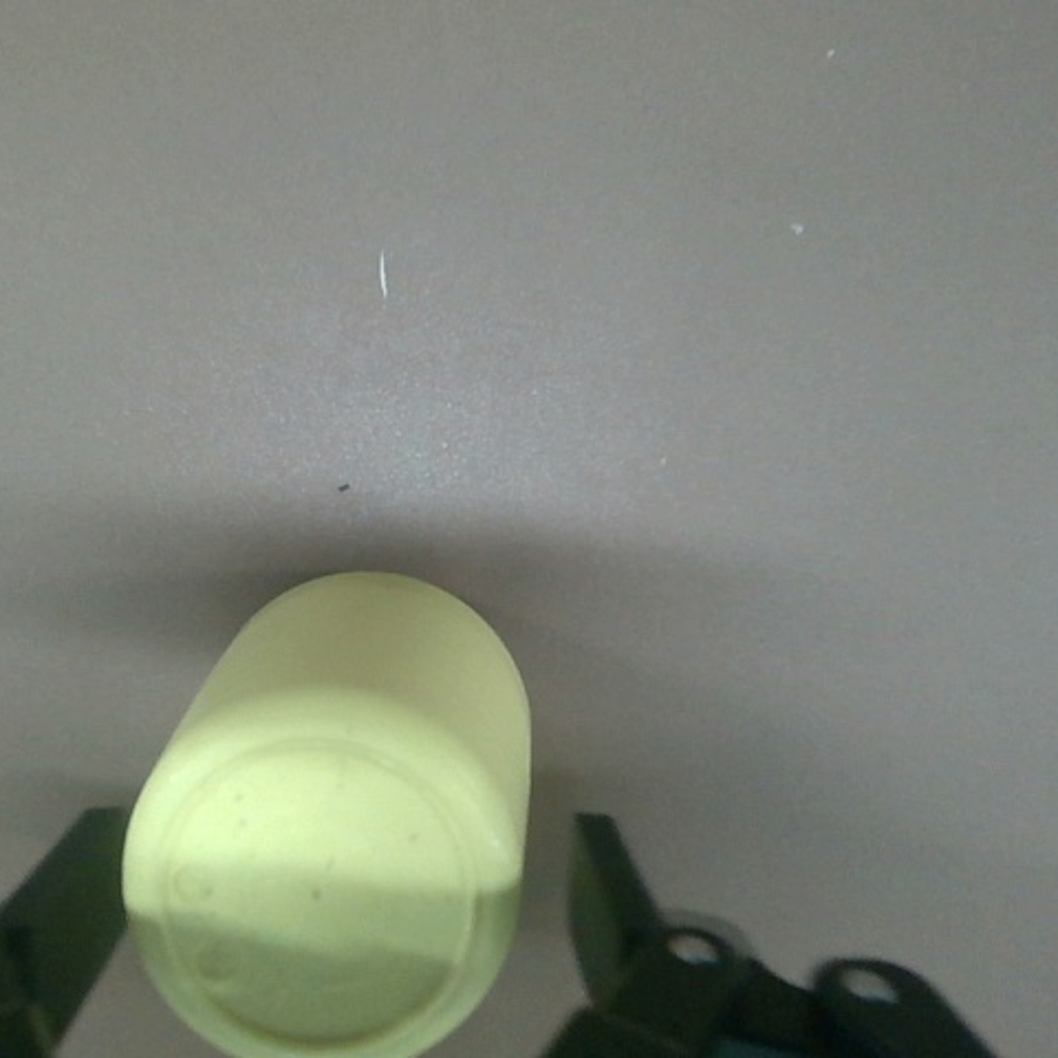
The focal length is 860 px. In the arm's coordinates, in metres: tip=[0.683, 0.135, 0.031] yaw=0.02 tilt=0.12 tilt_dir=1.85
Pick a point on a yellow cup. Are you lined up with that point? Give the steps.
Yellow cup: at (327, 843)
Spot straight below the gripper: (357, 842)
Gap right in the image ≈ 0.000 m
Gap up in the image ≈ 0.018 m
Image right, in the arm's axes = (cos(yaw), sin(yaw)) = (cos(0.02), sin(0.02)) = (1.000, 0.020)
Image up, in the arm's axes = (-sin(yaw), cos(yaw)) = (-0.020, 1.000)
Move = gap right × image right + gap up × image up = 0.000 × (1.000, 0.020) + 0.018 × (-0.020, 1.000) = (0.000, 0.018) m
Target = tip + move = (0.683, 0.135) + (0.000, 0.018) = (0.683, 0.153) m
Length of the move = √(0.000² + 0.018²) = 0.018 m
Lined up (within 0.02 m)? 0.018 < 0.02, so yes
